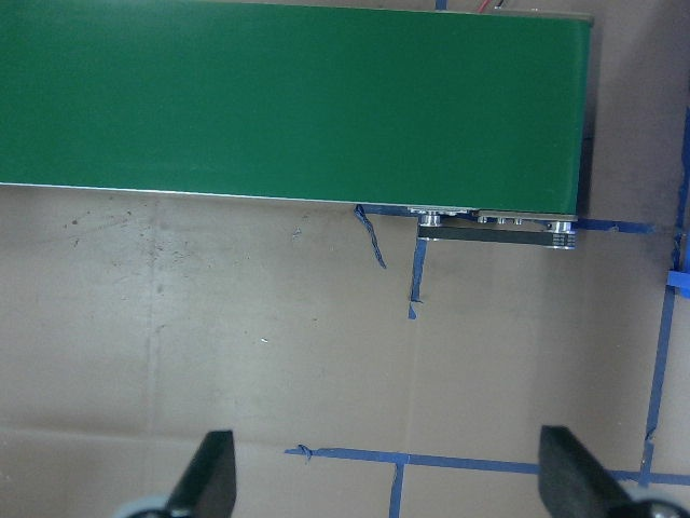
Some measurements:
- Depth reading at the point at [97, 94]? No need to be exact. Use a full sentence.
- In this image, the depth of the point at [97, 94] is roughly 400 mm.
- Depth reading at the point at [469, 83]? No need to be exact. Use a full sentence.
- From the lens, the point at [469, 83] is about 394 mm away.
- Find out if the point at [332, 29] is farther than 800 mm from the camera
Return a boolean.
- false
